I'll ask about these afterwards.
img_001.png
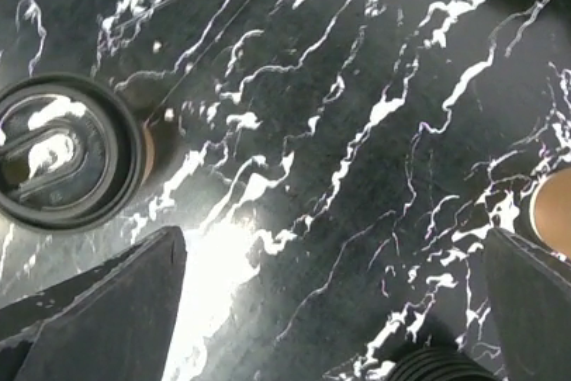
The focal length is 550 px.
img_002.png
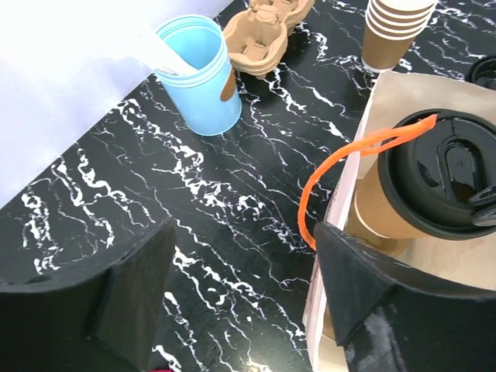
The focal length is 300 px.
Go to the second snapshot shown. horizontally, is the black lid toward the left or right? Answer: Right
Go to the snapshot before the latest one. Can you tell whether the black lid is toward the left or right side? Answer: Left
